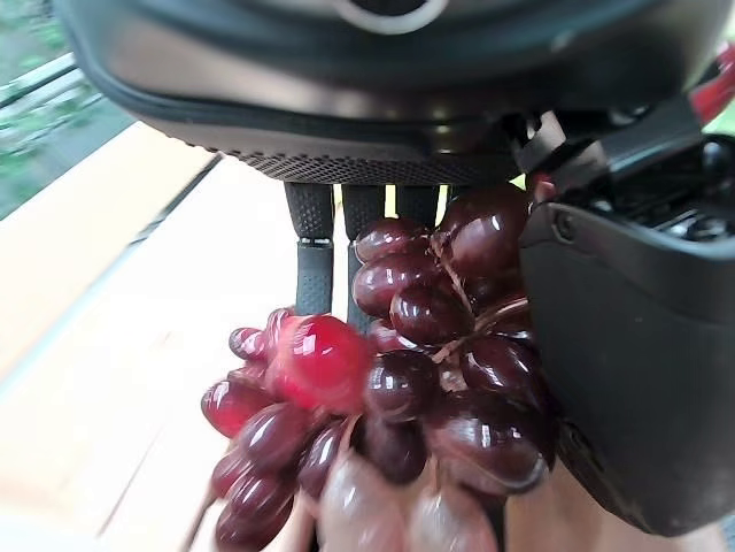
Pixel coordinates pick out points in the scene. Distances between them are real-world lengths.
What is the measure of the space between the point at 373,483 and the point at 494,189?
2.96 inches

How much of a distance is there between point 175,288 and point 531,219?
31.8 cm

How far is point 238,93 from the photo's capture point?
57 mm

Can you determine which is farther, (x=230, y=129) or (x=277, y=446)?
(x=277, y=446)

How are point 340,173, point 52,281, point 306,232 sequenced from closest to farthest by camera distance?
point 340,173, point 306,232, point 52,281

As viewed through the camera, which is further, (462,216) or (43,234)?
(43,234)

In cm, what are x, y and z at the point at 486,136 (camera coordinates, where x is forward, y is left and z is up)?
(6.6, -1.9, 2.8)

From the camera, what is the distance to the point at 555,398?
7.9 centimetres

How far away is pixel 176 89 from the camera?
0.188 ft

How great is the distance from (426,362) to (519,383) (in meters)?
0.022

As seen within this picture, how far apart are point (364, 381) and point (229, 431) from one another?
0.179ft

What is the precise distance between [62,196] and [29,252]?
50 mm

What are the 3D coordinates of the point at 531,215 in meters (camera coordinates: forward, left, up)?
(0.067, -0.028, 0.014)

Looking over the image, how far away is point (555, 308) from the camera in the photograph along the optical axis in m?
0.069

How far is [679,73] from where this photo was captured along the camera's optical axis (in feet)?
0.166

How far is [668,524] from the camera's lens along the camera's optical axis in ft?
0.226

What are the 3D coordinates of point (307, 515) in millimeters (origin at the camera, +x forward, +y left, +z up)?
(125, 27, -81)

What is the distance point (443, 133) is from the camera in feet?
0.207

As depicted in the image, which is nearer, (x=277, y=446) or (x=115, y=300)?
(x=277, y=446)

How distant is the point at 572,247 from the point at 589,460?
0.049 m

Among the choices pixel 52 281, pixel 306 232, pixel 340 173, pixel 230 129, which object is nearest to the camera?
pixel 230 129

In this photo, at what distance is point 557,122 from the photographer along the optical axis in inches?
2.24

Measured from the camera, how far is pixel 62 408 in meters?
0.229
